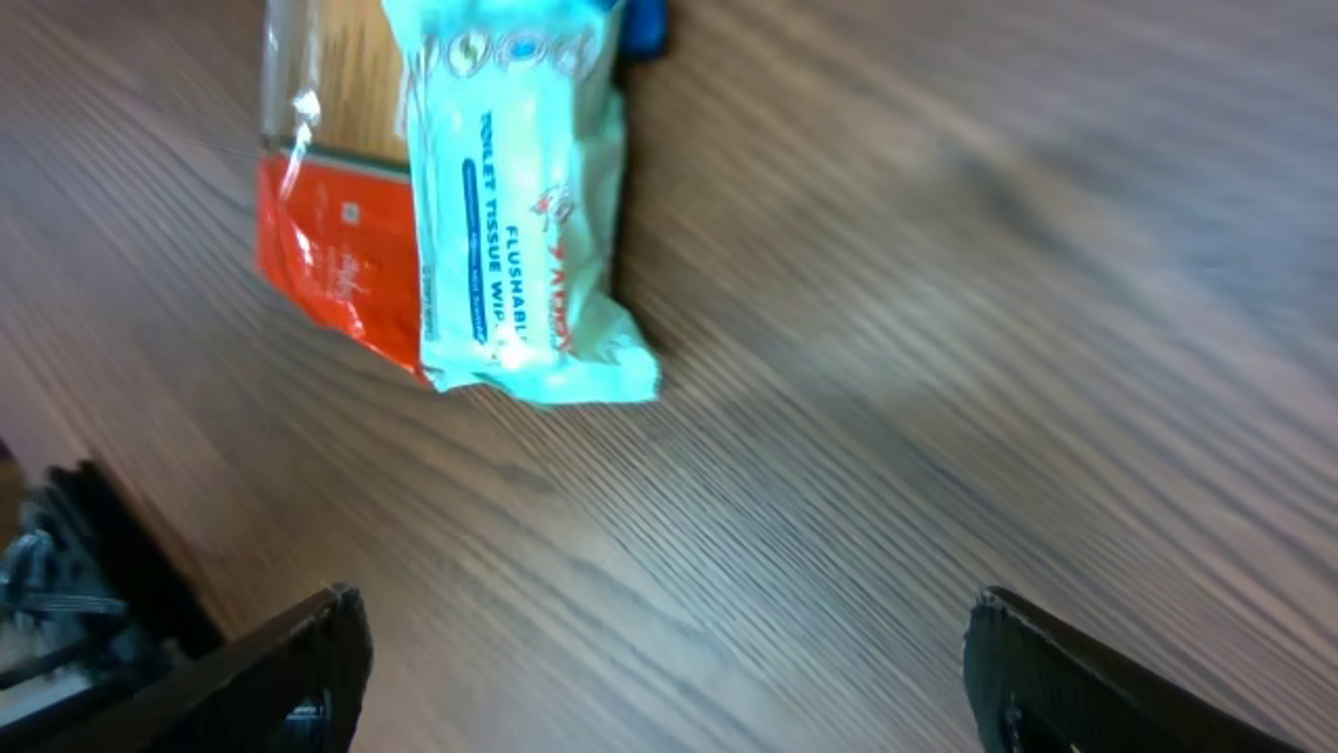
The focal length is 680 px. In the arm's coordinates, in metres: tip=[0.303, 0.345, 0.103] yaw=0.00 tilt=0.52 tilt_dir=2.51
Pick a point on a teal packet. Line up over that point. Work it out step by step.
Teal packet: at (517, 132)
Where the gripper would land: (824, 452)
Offset right in the picture: about -0.071 m
Offset up in the picture: about 0.084 m
Picture right, in the arm's axes = (cos(yaw), sin(yaw)) = (cos(0.00), sin(0.00)) = (1.000, 0.000)
Picture up, in the arm's axes = (-sin(yaw), cos(yaw)) = (0.000, 1.000)
Move = offset right * picture right + offset up * picture up = -0.071 * (1.000, 0.000) + 0.084 * (0.000, 1.000) = (-0.071, 0.084) m
Goal = tip + move = (0.303, 0.345) + (-0.071, 0.084) = (0.232, 0.429) m
Distance to move = sqrt((-0.071)^2 + 0.084^2) = 0.110 m
Already lined up (within 0.02 m)? 0.110 >= 0.02, so no
